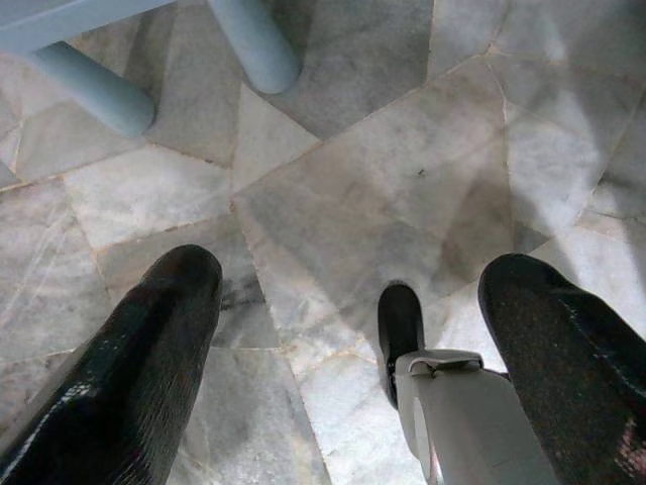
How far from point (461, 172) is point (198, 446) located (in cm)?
62.8

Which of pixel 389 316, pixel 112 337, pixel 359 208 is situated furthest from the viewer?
pixel 359 208

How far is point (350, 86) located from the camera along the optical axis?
2.257 ft

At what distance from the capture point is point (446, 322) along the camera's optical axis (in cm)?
65.3

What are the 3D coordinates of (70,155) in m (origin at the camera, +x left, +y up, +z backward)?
(0.470, 0.158, -0.747)

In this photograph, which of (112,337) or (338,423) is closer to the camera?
(112,337)

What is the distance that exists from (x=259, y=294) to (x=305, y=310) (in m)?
0.081

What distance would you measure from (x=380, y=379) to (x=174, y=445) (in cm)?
61.6

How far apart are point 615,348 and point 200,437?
74.2 cm

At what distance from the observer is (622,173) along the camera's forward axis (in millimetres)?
642

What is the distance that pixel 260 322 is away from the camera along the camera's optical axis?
0.682 metres

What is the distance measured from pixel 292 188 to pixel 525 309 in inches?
24.61

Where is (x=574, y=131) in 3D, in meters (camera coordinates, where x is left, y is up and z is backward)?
(-0.394, 0.174, -0.652)

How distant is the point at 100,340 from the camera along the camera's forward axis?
6.4cm

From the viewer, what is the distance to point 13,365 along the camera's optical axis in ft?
2.445

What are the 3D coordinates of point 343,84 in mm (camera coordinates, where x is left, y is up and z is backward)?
(-27, 263, -689)

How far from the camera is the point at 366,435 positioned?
0.652 metres

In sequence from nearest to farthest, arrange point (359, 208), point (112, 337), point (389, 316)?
1. point (112, 337)
2. point (389, 316)
3. point (359, 208)

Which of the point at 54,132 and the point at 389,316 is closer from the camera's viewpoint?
the point at 389,316

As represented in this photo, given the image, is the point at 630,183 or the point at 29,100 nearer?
the point at 630,183

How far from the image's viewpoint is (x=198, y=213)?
0.708 metres

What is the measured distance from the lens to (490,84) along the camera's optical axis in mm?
668

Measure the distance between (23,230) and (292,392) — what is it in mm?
575
